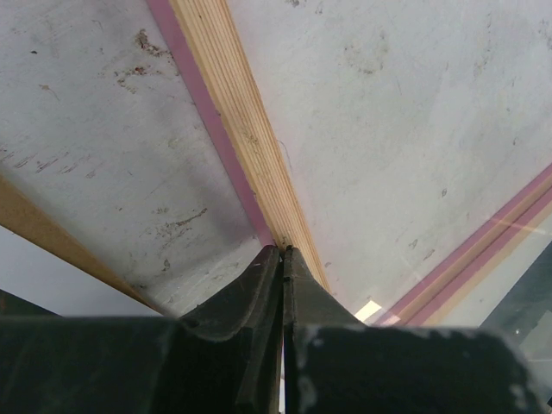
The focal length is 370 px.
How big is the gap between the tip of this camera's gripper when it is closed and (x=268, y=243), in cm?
1.5

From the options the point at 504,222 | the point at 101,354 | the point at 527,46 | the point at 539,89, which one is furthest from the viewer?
the point at 504,222

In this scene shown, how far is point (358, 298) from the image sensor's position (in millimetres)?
223

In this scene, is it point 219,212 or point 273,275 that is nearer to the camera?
point 273,275

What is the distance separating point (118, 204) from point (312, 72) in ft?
0.289

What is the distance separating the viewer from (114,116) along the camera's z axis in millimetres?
117

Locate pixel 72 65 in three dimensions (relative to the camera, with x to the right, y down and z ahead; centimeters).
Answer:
(-5.7, -4.0, 10.7)

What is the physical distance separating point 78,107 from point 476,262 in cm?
27.1

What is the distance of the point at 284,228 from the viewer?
14.7 cm

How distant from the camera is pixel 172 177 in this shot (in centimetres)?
13.4

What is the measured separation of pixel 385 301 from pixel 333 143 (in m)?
0.124

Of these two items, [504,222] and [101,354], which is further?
[504,222]

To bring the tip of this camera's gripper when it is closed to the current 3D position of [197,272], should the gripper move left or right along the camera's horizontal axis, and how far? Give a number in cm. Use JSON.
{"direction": "left", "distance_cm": 3.5}

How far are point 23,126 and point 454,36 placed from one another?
0.620 ft

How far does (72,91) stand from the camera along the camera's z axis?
0.358 feet

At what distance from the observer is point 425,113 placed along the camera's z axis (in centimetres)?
19.4

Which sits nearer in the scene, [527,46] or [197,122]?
[197,122]

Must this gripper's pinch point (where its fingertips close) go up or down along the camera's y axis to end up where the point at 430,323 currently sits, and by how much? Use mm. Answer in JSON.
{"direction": "down", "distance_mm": 62}

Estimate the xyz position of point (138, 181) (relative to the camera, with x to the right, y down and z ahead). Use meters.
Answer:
(-0.046, -0.009, 0.129)

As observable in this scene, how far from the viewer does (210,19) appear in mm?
112

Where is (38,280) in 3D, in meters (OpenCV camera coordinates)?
(-0.074, 0.023, 0.119)

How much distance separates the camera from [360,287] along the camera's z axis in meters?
0.219

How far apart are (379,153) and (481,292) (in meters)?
0.215

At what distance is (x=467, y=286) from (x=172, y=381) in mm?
276

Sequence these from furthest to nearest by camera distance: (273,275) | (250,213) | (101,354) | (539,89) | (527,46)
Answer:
(539,89)
(527,46)
(250,213)
(273,275)
(101,354)

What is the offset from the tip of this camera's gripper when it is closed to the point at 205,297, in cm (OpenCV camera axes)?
(-3.3, 2.0, 1.2)

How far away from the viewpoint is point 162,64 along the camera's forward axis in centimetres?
11.9
